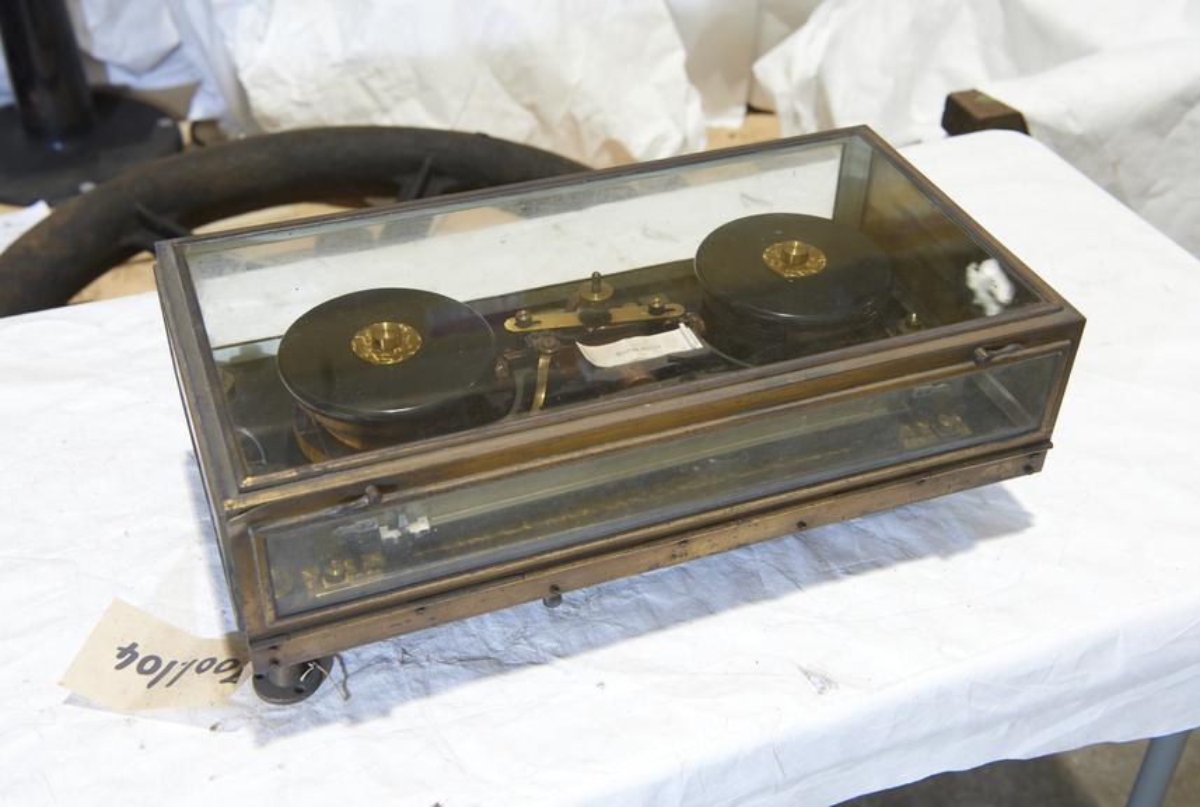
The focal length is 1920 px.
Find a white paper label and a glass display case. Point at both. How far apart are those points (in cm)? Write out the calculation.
White paper label: at (153, 664), depth ≈ 108.4 cm
Glass display case: at (591, 380), depth ≈ 107.2 cm
Gap in the image plane ≈ 29.5 cm
Depth gap = 108.4 - 107.2 = 1.2 cm
Total distance = √(gap in the image plane² + depth gap²) = √(29.5² + 1.2²) = 29.5 cm
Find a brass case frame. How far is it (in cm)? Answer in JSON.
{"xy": [604, 435], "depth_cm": 102.6}
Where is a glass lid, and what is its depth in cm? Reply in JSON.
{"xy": [573, 294], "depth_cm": 115.8}
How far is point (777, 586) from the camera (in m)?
1.141
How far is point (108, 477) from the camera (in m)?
1.200
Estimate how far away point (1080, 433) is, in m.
1.245
